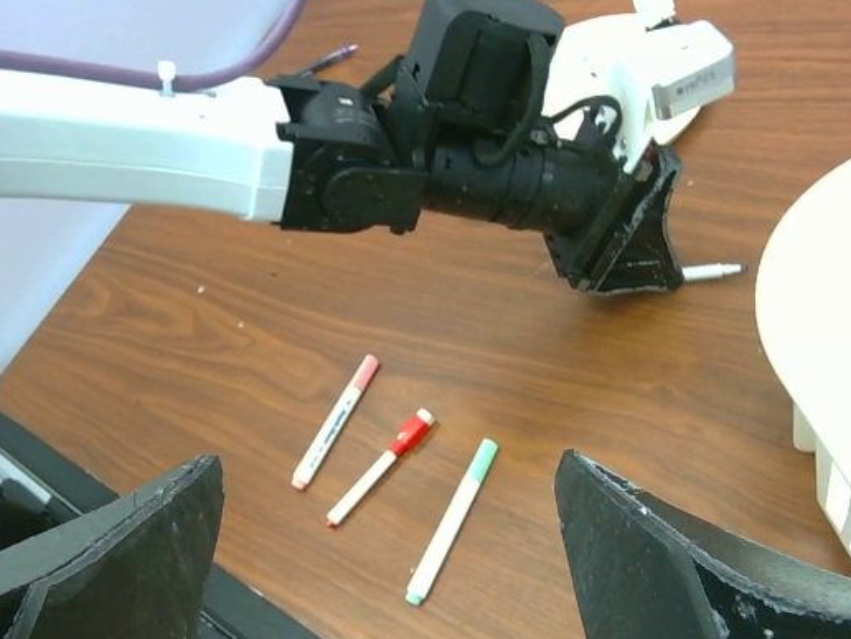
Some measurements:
> How far past the fingertips, in the pointing direction, is the red cap?
A. 11.8 cm
B. 21.0 cm
C. 6.6 cm
D. 37.4 cm
B
> Is the red cap to the gripper's left or to its right?
A. left
B. right
B
